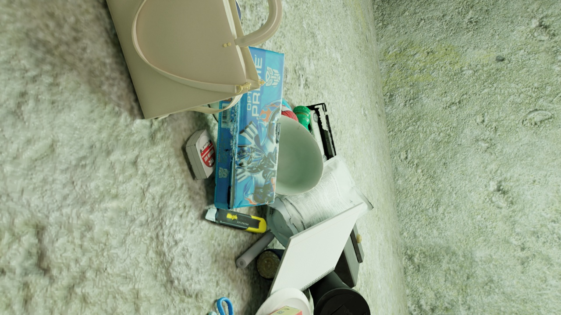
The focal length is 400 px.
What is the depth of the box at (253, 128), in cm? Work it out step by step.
Edges: (254, 47), (243, 207)
Real size ≈ 24.5 cm
Size in pixels = √((254 - 243)² + (207 - 47)²) = 160 px
Distance = focal length · real size / size in pixels = 400 · 24.5 / 160 = 61.2 cm
